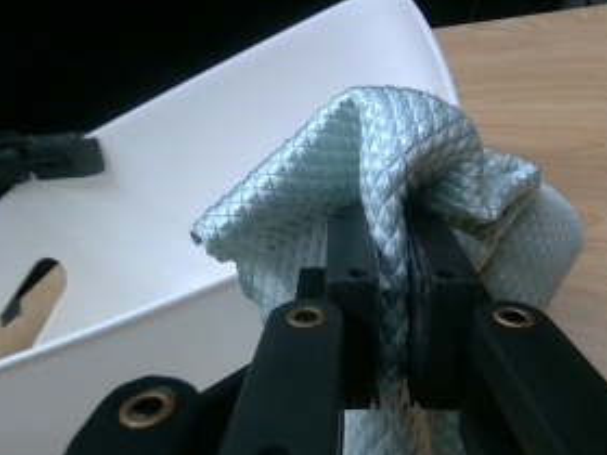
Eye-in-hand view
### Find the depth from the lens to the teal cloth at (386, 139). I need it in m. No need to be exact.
It's roughly 0.09 metres from the lens.

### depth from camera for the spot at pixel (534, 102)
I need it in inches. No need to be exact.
Close to 14 inches.

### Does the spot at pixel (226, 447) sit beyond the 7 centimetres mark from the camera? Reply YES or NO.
NO

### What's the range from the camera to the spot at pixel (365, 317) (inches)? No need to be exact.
Close to 3 inches.

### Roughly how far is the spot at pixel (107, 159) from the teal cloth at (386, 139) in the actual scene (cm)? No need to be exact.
Straight line: 26 centimetres.

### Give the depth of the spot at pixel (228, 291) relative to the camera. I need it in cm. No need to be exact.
14 centimetres or so.

